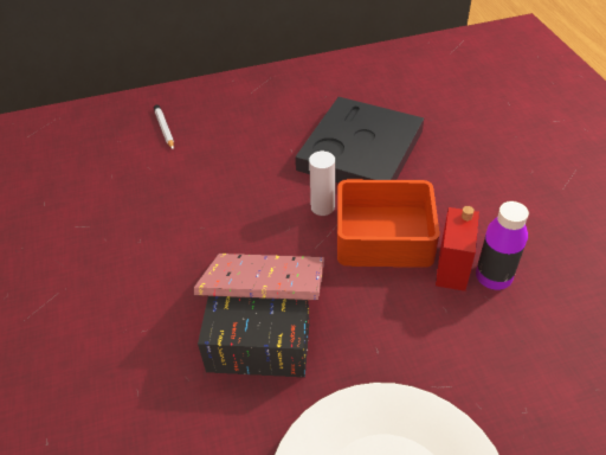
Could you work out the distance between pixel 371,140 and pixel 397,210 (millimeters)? 128 mm
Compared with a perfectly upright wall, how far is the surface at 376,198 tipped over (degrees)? 0°
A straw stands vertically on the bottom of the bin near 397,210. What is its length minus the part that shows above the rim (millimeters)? 45 mm
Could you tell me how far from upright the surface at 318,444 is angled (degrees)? 70°
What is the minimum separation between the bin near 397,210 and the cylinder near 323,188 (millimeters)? 6 mm
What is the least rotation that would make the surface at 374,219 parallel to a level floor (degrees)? 0°
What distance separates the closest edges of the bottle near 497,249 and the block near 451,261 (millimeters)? 10 mm
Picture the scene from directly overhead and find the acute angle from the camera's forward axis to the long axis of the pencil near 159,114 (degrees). 19°
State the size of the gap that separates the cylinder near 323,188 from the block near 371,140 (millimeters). 35 mm
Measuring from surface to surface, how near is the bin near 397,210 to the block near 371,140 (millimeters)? 18 mm
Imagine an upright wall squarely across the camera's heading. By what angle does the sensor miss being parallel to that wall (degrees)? 47°
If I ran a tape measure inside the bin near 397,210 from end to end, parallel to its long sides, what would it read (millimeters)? 111 mm
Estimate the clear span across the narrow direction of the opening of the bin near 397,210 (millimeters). 93 mm
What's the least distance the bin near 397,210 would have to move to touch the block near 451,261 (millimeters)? 5 mm
